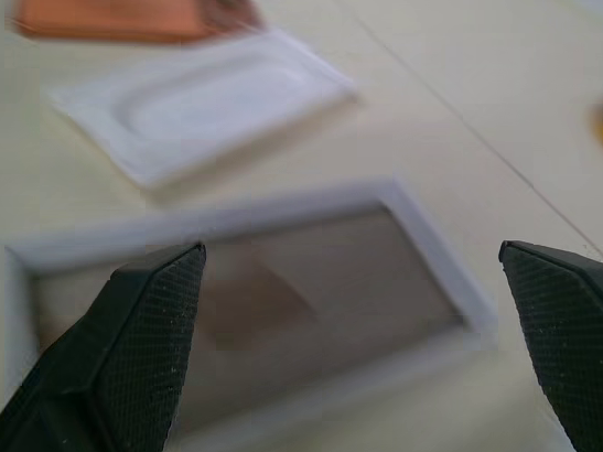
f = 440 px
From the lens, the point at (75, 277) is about 17.7 cm away.
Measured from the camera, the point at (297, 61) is 32.9 cm away.
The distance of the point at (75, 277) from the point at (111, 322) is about 12.9 cm.
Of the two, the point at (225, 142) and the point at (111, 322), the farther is the point at (225, 142).
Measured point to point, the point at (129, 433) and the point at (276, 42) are 32.9 cm apart.
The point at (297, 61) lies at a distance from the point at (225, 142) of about 11.6 cm.
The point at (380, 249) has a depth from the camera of 22.0 cm.
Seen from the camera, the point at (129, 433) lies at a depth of 6.3 cm.
